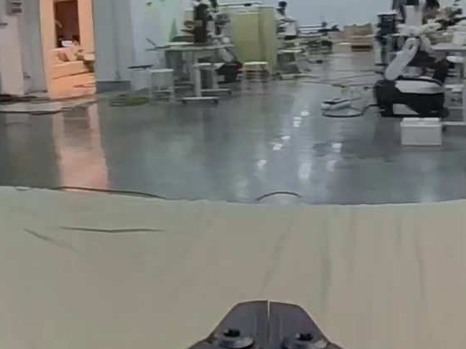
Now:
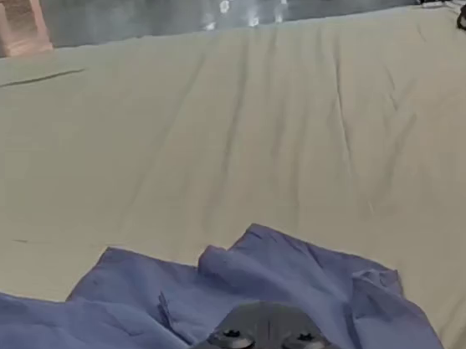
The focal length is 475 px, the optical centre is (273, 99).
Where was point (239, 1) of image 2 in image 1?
[293, 141]
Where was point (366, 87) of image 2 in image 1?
[449, 295]
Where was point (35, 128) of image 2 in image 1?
[109, 293]
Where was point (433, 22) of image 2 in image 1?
out of view
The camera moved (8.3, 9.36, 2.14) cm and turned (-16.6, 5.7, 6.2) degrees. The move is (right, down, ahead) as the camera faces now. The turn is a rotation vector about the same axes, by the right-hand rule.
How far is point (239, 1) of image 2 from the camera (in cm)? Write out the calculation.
Match in image 1: (293, 141)
Lens distortion: small
Corrected for the turn = (293, 141) rotated by (16.6, -5.7, -6.2) degrees = (242, 2)
Disparity in x = 242 − 239 = 3 px, too small to triangulate
Depth by eye ≈ 353.5 cm
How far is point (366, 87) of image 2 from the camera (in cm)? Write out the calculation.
Match in image 1: (449, 295)
Lens distortion: too large to triangulate
Depth by eye ≈ 75.7 cm
